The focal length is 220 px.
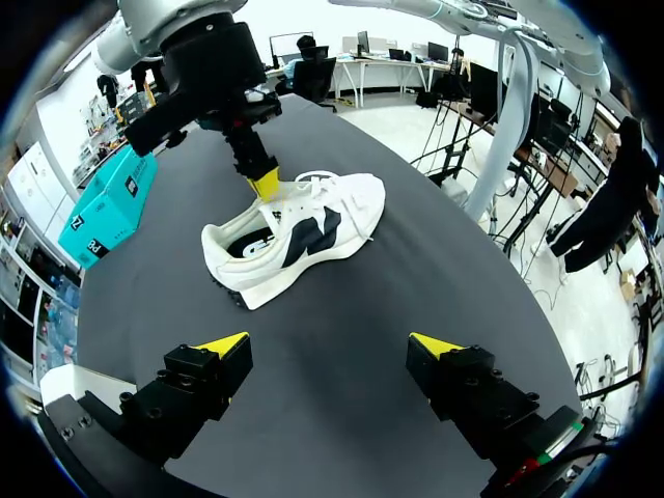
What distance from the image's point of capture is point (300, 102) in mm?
778

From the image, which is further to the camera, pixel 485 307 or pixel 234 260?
pixel 485 307

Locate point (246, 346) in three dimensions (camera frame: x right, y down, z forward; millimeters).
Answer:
(-44, 48, 102)

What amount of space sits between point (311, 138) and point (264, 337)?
51.4 cm

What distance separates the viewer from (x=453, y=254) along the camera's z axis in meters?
0.31

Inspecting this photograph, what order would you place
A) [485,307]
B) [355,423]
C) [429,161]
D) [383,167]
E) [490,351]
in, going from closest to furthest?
1. [355,423]
2. [490,351]
3. [485,307]
4. [383,167]
5. [429,161]

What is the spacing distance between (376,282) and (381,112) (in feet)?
9.87

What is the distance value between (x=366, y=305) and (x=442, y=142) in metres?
2.41

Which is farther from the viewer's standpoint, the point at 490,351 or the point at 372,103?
the point at 372,103

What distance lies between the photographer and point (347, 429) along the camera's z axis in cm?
19.1

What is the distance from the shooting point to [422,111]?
2.57 meters

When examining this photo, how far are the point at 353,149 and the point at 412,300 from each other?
15.28 inches

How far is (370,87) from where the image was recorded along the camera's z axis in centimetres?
294.2

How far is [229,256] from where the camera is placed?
0.23m

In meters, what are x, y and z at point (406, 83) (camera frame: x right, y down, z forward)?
(1.433, -3.230, 3.020)

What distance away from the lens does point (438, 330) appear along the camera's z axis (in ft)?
0.82

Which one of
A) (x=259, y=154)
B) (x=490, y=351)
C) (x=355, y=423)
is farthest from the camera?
(x=490, y=351)

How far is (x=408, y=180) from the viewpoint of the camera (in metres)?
0.42

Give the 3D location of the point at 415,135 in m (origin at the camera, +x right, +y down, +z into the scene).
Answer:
(0.956, -1.337, 2.067)

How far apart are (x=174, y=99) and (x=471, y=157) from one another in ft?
8.26

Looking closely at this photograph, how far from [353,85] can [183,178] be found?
307.1 centimetres

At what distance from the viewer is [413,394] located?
0.681 ft

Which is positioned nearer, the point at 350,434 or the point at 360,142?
the point at 350,434
